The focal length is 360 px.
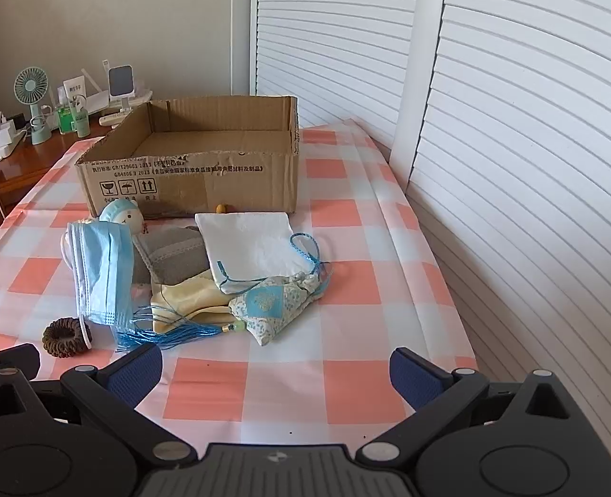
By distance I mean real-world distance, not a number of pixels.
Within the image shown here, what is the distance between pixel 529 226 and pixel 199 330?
0.363m

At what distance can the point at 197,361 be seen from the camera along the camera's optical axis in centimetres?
25.0

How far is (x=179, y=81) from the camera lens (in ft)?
3.311

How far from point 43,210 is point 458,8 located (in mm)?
597

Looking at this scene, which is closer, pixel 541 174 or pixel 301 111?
pixel 541 174

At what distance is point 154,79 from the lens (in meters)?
0.963

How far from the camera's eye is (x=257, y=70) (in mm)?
1031

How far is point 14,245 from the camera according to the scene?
0.332m

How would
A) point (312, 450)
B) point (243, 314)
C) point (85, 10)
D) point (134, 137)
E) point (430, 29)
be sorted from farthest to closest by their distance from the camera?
point (85, 10)
point (134, 137)
point (430, 29)
point (243, 314)
point (312, 450)

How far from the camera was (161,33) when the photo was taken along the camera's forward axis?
880mm

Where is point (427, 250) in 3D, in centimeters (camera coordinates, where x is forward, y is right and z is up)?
(37.4, 13.4, -0.1)

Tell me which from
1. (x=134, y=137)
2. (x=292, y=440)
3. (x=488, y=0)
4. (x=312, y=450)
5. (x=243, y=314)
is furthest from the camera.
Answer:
(x=134, y=137)

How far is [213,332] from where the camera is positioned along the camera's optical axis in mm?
266

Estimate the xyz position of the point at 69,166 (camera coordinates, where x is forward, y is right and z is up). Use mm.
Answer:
(485, -388, 143)

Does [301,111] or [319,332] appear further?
[301,111]

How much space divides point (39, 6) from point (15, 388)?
114.8cm

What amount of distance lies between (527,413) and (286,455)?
58mm

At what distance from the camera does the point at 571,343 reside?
12.39 inches

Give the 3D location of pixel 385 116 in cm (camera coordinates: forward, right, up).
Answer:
(58.2, 14.2, 23.1)

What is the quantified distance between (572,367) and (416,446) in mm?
402

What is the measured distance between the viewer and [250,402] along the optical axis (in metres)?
0.226

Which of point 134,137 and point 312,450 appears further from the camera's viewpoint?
point 134,137

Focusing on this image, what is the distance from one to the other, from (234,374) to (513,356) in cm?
37.3
